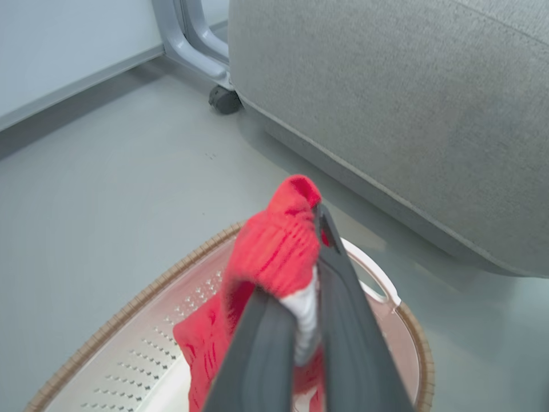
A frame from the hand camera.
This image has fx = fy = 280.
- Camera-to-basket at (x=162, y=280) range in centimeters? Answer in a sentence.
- Relative to the camera, the basket at (x=162, y=280) sits at a depth of 25.1 centimeters.
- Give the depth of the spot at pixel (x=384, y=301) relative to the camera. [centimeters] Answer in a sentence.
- The spot at pixel (x=384, y=301) lies at roughly 25.1 centimeters from the camera.
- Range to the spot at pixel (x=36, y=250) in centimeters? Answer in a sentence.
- From where the picture was taken, the spot at pixel (x=36, y=250) is about 41.6 centimeters away.
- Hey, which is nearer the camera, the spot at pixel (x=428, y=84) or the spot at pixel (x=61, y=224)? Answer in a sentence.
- Of the spot at pixel (x=61, y=224) and the spot at pixel (x=428, y=84), the one nearer the lens is the spot at pixel (x=428, y=84).
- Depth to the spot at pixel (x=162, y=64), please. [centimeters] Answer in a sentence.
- In this image, the depth of the spot at pixel (x=162, y=64) is roughly 66.7 centimeters.
